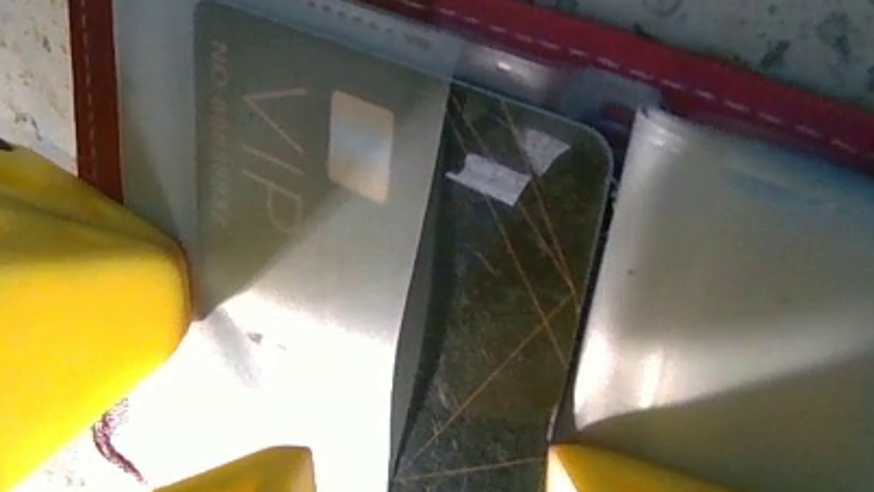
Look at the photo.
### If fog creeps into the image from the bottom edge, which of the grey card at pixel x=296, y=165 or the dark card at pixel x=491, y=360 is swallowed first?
the dark card

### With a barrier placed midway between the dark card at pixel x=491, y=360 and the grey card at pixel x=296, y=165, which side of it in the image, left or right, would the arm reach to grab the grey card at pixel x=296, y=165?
left

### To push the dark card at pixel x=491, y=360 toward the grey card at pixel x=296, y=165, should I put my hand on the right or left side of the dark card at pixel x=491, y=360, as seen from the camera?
right

